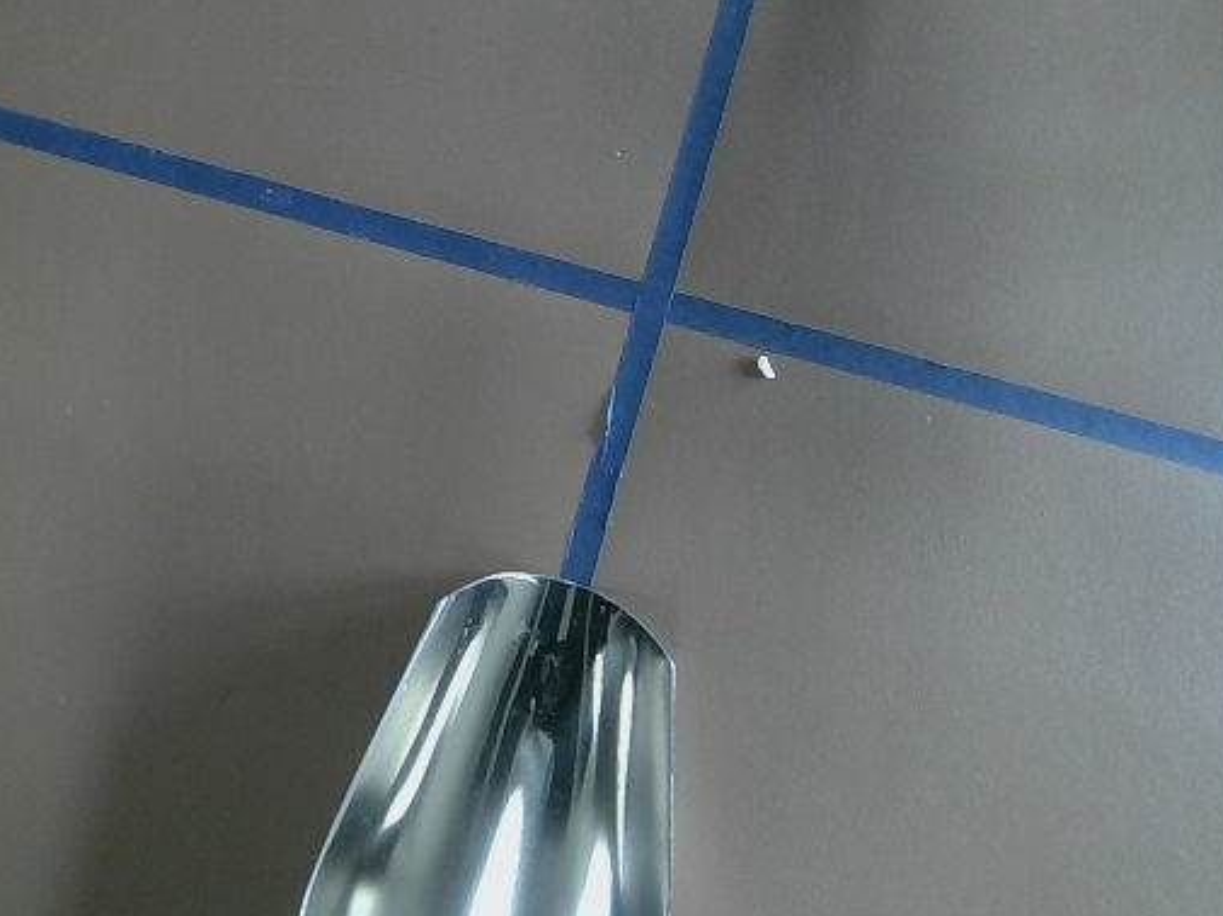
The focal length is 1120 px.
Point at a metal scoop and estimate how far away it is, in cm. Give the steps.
Location: (490, 883)
Edges: (342, 805), (669, 810)
Span in pixels = sqrt((669 - 342)^2 + (810 - 805)^2) = 327 px
Actual span ≈ 9.3 cm
Distance from the camera = focal length * actual span / span in pixels = 1120 * 9.3 / 327 = 31.9 cm
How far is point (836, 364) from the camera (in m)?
0.341
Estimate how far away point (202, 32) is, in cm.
34.7
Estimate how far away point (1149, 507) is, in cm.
33.8
